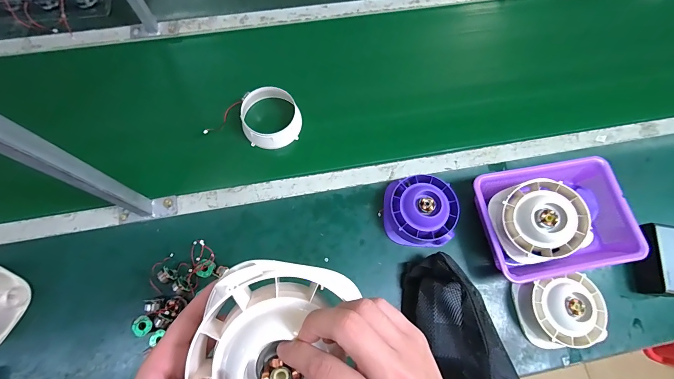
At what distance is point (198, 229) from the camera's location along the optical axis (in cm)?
61.1

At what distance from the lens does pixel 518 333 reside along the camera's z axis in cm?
57.0

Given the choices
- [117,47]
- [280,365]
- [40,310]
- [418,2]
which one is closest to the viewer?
[280,365]

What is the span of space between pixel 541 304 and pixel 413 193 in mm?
289

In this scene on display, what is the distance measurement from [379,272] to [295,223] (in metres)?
0.187

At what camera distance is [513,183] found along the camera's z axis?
590 mm

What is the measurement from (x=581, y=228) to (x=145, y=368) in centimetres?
61.0

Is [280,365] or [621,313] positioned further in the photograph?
[621,313]

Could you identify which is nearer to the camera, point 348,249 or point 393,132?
point 348,249

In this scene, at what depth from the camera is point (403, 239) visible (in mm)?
622

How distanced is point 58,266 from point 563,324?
90.1 centimetres

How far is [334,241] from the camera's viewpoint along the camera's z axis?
61.1 cm

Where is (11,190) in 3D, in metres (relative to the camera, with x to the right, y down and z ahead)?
(-0.725, 0.002, 0.702)

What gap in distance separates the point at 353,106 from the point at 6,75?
31.25 inches

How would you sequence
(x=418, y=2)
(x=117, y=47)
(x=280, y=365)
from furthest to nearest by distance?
(x=418, y=2) → (x=117, y=47) → (x=280, y=365)

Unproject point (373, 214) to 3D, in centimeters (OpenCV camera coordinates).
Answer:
(7.3, 5.0, 63.2)

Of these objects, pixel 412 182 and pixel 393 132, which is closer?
pixel 412 182

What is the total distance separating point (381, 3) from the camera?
78.4cm

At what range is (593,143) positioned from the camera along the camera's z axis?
2.271 feet

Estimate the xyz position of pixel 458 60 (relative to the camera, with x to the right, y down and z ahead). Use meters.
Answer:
(0.308, -0.327, 0.800)

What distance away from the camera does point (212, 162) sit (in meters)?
0.680

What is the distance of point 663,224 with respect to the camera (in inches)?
23.48

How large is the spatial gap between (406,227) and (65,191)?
82.2cm
